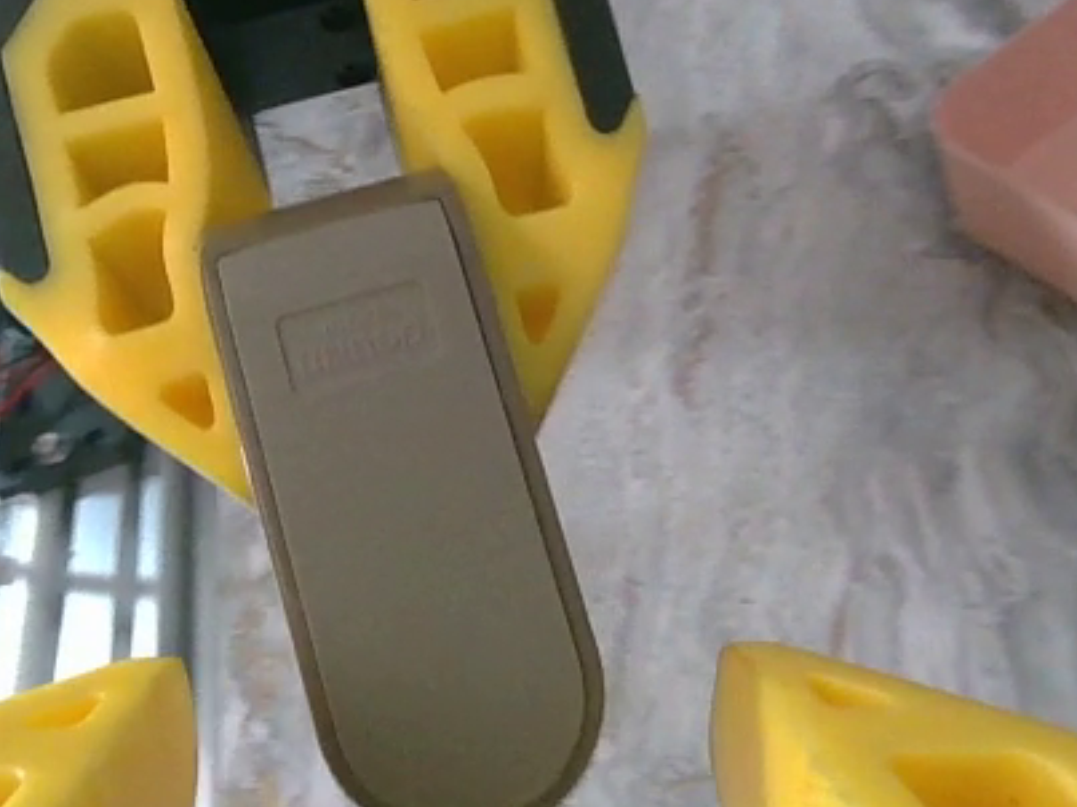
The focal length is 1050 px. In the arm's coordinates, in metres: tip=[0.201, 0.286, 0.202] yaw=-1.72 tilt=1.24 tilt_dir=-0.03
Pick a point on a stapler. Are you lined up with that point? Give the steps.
Stapler: pixel (399, 493)
Spot straight below the gripper: (453, 701)
Error right in the image ~ -0.001 m
Error up in the image ~ 0.016 m
Image right, in the arm's axes = (cos(yaw), sin(yaw)) = (cos(-1.72), sin(-1.72)) = (-0.149, -0.989)
Image up, in the arm's axes = (-sin(yaw), cos(yaw)) = (0.989, -0.149)
Move = error right * image right + error up * image up = -0.001 * (-0.149, -0.989) + 0.016 * (0.989, -0.149) = (0.016, -0.001) m
Target = tip + move = (0.201, 0.286) + (0.016, -0.001) = (0.217, 0.285) m
Distance to move = sqrt(0.016**2 + (-0.001)**2) = 0.016 m
Lined up (within 0.02 m)? 0.016 < 0.02, so yes
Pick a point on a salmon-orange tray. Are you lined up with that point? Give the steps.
Salmon-orange tray: pixel (1040, 212)
Spot straight below the gripper: (453, 701)
Error right in the image ~ 0.120 m
Error up in the image ~ 0.169 m
Image right, in the arm's axes = (cos(yaw), sin(yaw)) = (cos(-1.72), sin(-1.72)) = (-0.149, -0.989)
Image up, in the arm's axes = (-sin(yaw), cos(yaw)) = (0.989, -0.149)
Move = error right * image right + error up * image up = 0.120 * (-0.149, -0.989) + 0.169 * (0.989, -0.149) = (0.149, -0.144) m
Target = tip + move = (0.201, 0.286) + (0.149, -0.144) = (0.350, 0.142) m
Distance to move = sqrt(0.149**2 + (-0.144)**2) = 0.207 m
Lined up (within 0.02 m)? 0.207 >= 0.02, so no
